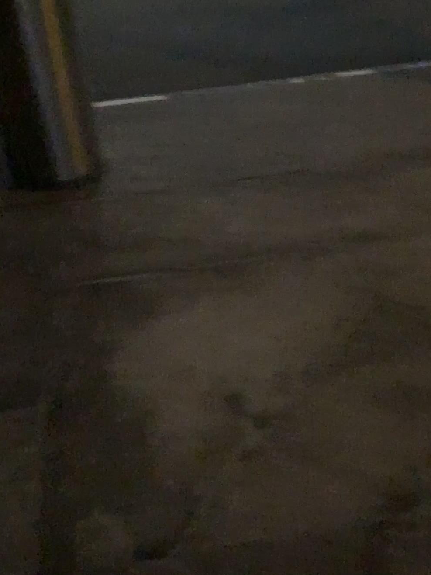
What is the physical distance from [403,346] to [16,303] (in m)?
1.19

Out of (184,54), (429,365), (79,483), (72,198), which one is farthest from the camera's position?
(184,54)

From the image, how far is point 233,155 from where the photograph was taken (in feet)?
9.43

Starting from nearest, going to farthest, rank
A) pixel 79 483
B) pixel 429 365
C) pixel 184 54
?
1. pixel 79 483
2. pixel 429 365
3. pixel 184 54

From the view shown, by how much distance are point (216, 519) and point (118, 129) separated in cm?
202

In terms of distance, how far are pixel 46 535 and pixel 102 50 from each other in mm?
3561

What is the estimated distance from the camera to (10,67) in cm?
241

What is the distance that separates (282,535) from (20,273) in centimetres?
125

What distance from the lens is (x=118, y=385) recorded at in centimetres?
191

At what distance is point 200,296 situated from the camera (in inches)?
85.9

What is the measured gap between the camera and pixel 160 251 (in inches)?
93.8

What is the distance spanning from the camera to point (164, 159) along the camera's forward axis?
288 cm

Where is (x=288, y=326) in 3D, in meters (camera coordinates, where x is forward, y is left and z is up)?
(2.06, -0.22, -0.11)

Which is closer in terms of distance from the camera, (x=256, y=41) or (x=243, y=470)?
(x=243, y=470)

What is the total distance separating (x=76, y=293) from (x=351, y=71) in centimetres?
217

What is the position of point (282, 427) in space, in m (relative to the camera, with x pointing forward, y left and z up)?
(1.77, -0.17, -0.35)

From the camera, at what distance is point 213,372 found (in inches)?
76.2

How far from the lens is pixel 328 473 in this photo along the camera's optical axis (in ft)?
5.44

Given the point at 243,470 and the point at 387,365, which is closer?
the point at 243,470

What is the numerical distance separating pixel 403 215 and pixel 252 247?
22.2 inches

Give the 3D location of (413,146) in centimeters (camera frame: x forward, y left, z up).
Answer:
(284, -83, 59)

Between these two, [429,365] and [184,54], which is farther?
[184,54]

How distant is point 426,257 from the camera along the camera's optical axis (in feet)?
7.39
